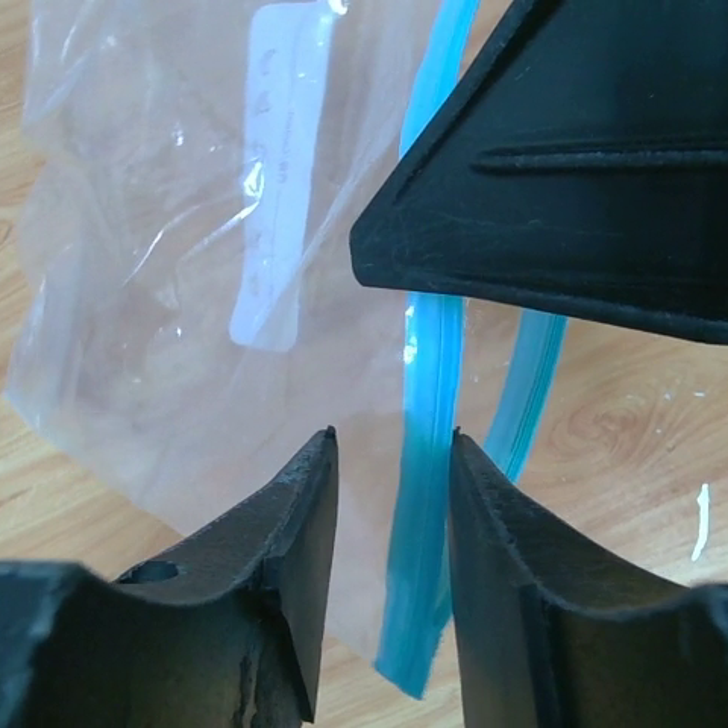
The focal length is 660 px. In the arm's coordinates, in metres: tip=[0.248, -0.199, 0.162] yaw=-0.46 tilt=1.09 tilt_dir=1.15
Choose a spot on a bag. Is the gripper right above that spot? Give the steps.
Bag: at (210, 345)
Spot straight below the gripper: (422, 475)
Error right in the image ≈ -0.100 m
Error up in the image ≈ 0.061 m
Image right, in the arm's axes = (cos(yaw), sin(yaw)) = (cos(-0.46), sin(-0.46)) = (0.896, -0.444)
Image up, in the arm's axes = (-sin(yaw), cos(yaw)) = (0.444, 0.896)
Move = error right × image right + error up × image up = -0.100 × (0.896, -0.444) + 0.061 × (0.444, 0.896) = (-0.063, 0.099) m
Goal = tip + move = (0.248, -0.199) + (-0.063, 0.099) = (0.185, -0.100) m
Distance to move = √((-0.063)² + 0.099²) = 0.117 m
Lined up (within 0.02 m)? 0.117 ≥ 0.02, so no
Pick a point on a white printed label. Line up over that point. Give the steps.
White printed label: at (290, 34)
Spot straight below the gripper: (422, 475)
Error right in the image ≈ -0.065 m
Error up in the image ≈ 0.220 m
Image right, in the arm's axes = (cos(yaw), sin(yaw)) = (cos(-0.46), sin(-0.46)) = (0.896, -0.444)
Image up, in the arm's axes = (-sin(yaw), cos(yaw)) = (0.444, 0.896)
Move = error right × image right + error up × image up = -0.065 × (0.896, -0.444) + 0.220 × (0.444, 0.896) = (0.039, 0.226) m
Goal = tip + move = (0.248, -0.199) + (0.039, 0.226) = (0.287, 0.027) m
Distance to move = √(0.039² + 0.226²) = 0.229 m
Lined up before the move (within 0.02 m)? 0.229 ≥ 0.02, so no
